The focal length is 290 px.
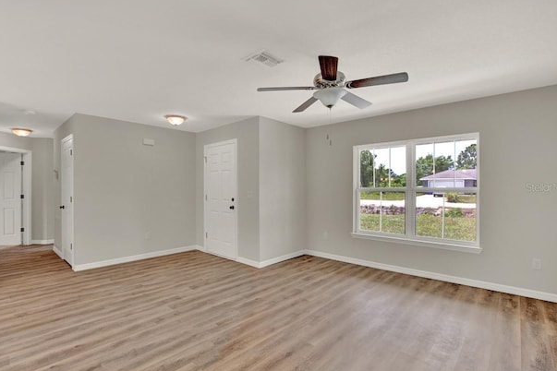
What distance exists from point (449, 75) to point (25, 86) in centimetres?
462

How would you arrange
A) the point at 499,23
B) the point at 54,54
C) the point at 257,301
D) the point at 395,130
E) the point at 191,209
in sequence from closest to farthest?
the point at 499,23 < the point at 54,54 < the point at 257,301 < the point at 395,130 < the point at 191,209

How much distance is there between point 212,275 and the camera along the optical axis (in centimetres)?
417

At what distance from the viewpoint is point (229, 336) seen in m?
2.48

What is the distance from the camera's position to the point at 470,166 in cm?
385

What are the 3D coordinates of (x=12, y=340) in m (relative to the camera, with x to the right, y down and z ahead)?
(-2.24, 1.30, 2.39)

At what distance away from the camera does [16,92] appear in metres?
3.41

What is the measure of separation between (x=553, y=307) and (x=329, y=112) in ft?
11.5

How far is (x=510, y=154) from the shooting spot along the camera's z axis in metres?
3.50

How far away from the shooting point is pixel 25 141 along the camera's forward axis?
6265 mm

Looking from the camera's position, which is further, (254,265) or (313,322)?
(254,265)

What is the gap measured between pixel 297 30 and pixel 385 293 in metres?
3.04

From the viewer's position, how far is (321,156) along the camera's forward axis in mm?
5324

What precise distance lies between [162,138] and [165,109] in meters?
1.40

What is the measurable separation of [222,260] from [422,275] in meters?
3.18

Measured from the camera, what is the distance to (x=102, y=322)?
271 centimetres

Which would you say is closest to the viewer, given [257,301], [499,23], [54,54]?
[499,23]

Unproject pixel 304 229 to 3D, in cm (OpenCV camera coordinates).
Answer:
(50, 85, 551)

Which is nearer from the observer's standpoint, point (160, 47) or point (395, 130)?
point (160, 47)

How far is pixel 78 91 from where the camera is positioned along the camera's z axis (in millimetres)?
3402

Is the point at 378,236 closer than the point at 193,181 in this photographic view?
Yes

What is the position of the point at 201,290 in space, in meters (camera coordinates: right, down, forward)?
(-0.96, 1.32, 3.58)

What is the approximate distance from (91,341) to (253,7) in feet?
9.39
